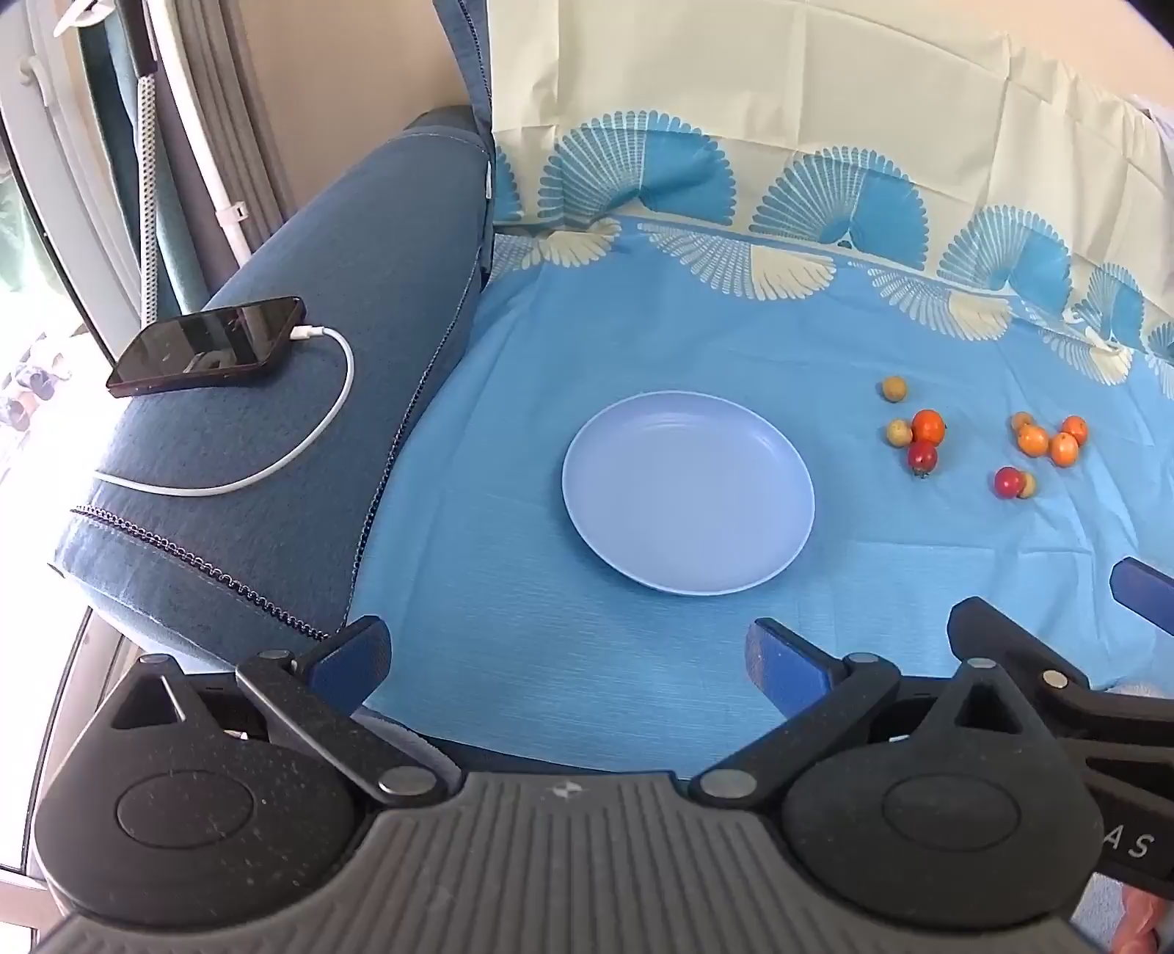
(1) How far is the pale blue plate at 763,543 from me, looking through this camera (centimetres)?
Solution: Approximately 39.0 centimetres
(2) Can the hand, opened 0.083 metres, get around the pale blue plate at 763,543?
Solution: No
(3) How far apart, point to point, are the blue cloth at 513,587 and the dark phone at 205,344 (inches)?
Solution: Approximately 11.0 inches
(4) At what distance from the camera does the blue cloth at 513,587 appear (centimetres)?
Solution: Approximately 37.7 centimetres
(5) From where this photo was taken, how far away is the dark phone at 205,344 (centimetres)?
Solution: Approximately 30.6 centimetres
